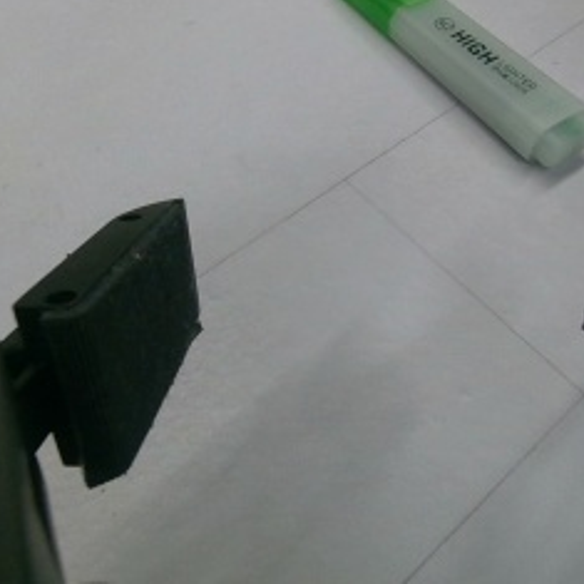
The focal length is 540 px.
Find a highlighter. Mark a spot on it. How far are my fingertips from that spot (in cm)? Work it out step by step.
Where the fingertips would meet: at (381, 262), depth: about 10.8 cm
Highlighter: at (478, 65), depth: about 17.4 cm
Forward = object depth - fingertip depth = 17.4 - 10.8 = 6.6 cm
Right of the fingertips: about 3.4 cm
Down from the fingertips: about -6.7 cm
Distance = sqrt(forward^2 + right^2 + down^2) = sqrt(6.6^2 + 3.4^2 + (-6.7)^2) = 10.0 cm
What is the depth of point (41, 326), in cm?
6.9
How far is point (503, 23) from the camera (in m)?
0.21
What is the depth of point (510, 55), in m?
0.17
